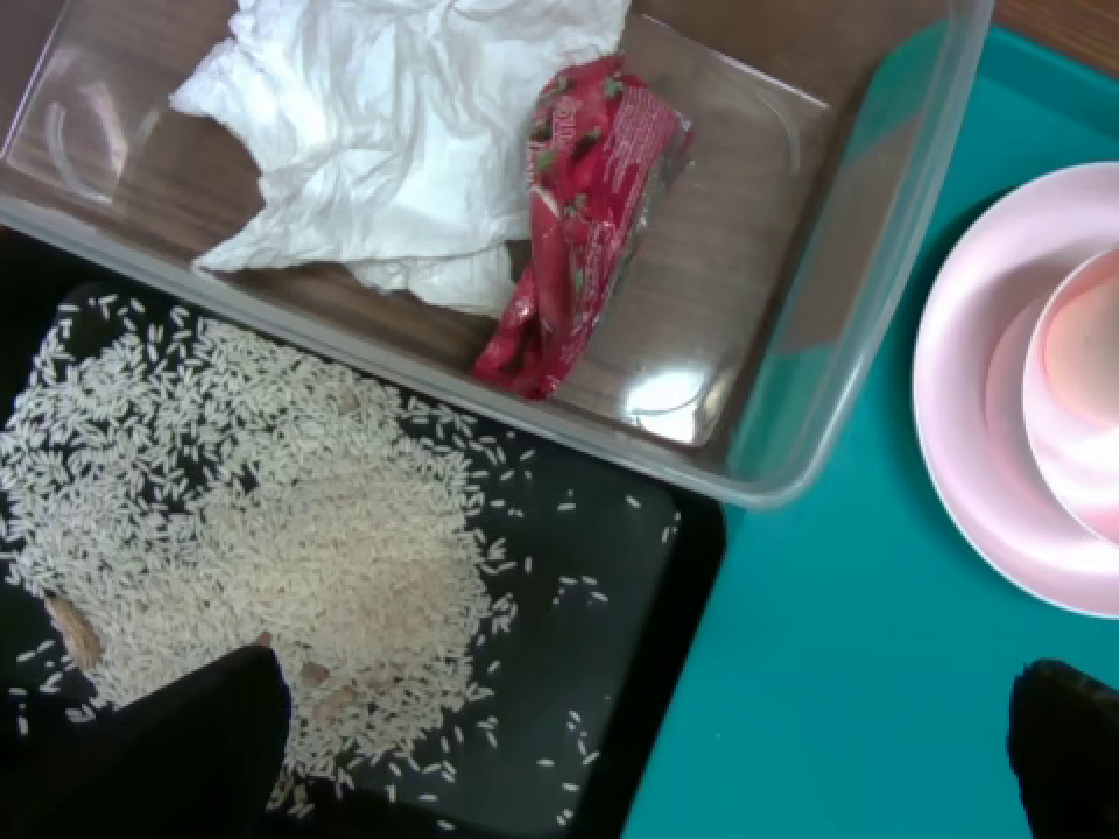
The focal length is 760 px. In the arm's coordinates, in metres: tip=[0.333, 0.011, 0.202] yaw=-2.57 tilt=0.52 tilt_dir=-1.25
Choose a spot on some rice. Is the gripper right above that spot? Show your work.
Rice: at (252, 560)
Where the gripper would land: (577, 529)
Gap right in the picture ~ -0.122 m
Gap up in the picture ~ -0.011 m
Picture right, in the arm's axes = (cos(yaw), sin(yaw)) = (cos(-2.57), sin(-2.57)) = (-0.841, -0.541)
Picture up, in the arm's axes = (-sin(yaw), cos(yaw)) = (0.541, -0.841)
Move = gap right * picture right + gap up * picture up = -0.122 * (-0.841, -0.541) + (-0.011) * (0.541, -0.841) = (0.097, 0.075) m
Goal = tip + move = (0.333, 0.011) + (0.097, 0.075) = (0.430, 0.086) m
Length of the move = sqrt(0.097**2 + 0.075**2) = 0.123 m
Lined up (within 0.02 m)? 0.123 >= 0.02, so no
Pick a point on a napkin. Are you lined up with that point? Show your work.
Napkin: at (395, 117)
Where the gripper would land: (577, 529)
Gap right in the picture ~ -0.067 m
Gap up in the picture ~ 0.145 m
Picture right, in the arm's axes = (cos(yaw), sin(yaw)) = (cos(-2.57), sin(-2.57)) = (-0.841, -0.541)
Picture up, in the arm's axes = (-sin(yaw), cos(yaw)) = (0.541, -0.841)
Move = gap right * picture right + gap up * picture up = -0.067 * (-0.841, -0.541) + 0.145 * (0.541, -0.841) = (0.135, -0.086) m
Goal = tip + move = (0.333, 0.011) + (0.135, -0.086) = (0.468, -0.075) m
Length of the move = sqrt(0.135**2 + (-0.086)**2) = 0.160 m
Lined up (within 0.02 m)? 0.160 >= 0.02, so no
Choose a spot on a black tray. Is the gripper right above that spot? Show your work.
Black tray: at (646, 581)
Where the gripper would land: (577, 529)
Gap right in the picture ~ 0.028 m
Gap up in the picture ~ -0.021 m
Picture right, in the arm's axes = (cos(yaw), sin(yaw)) = (cos(-2.57), sin(-2.57)) = (-0.841, -0.541)
Picture up, in the arm's axes = (-sin(yaw), cos(yaw)) = (0.541, -0.841)
Move = gap right * picture right + gap up * picture up = 0.028 * (-0.841, -0.541) + (-0.021) * (0.541, -0.841) = (-0.035, 0.003) m
Goal = tip + move = (0.333, 0.011) + (-0.035, 0.003) = (0.298, 0.014) m
Length of the move = sqrt((-0.035)**2 + 0.003**2) = 0.035 m
Lined up (within 0.02 m)? 0.035 >= 0.02, so no
